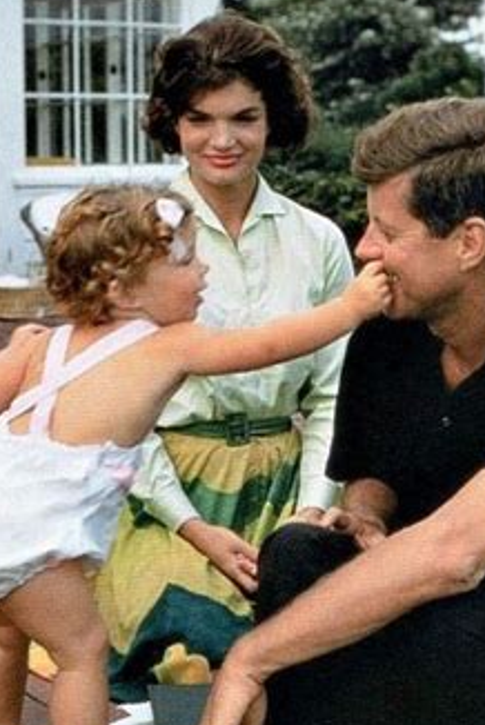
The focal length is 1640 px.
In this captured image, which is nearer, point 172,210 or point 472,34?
point 172,210

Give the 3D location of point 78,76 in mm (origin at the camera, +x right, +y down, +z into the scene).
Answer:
(-1179, -2061, 11730)

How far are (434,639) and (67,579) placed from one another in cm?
58

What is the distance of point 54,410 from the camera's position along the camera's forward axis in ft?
8.60

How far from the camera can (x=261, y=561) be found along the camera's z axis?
2.66 m

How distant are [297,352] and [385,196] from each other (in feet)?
0.93

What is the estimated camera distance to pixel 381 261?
2.59 meters

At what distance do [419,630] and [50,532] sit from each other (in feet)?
1.93

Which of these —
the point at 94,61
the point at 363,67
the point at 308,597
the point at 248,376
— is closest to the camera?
the point at 308,597

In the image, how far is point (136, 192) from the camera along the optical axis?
105 inches

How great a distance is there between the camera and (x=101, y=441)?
2.61 m

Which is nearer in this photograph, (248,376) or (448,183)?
(448,183)

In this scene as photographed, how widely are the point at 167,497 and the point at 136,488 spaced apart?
0.06m

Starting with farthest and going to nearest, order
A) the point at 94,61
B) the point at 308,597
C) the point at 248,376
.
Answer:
the point at 94,61
the point at 248,376
the point at 308,597

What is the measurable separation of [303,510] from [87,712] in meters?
0.56

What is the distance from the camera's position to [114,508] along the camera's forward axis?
105 inches

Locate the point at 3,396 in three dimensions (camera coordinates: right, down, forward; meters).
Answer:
(-0.40, 0.06, 2.73)

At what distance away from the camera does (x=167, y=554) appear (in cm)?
311

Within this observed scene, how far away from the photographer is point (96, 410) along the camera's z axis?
2.60m

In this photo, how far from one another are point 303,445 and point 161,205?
2.68 ft

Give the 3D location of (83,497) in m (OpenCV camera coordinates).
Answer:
(-0.25, 0.21, 2.60)

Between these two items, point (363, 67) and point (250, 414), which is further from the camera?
point (363, 67)

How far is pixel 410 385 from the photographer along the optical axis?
2801mm
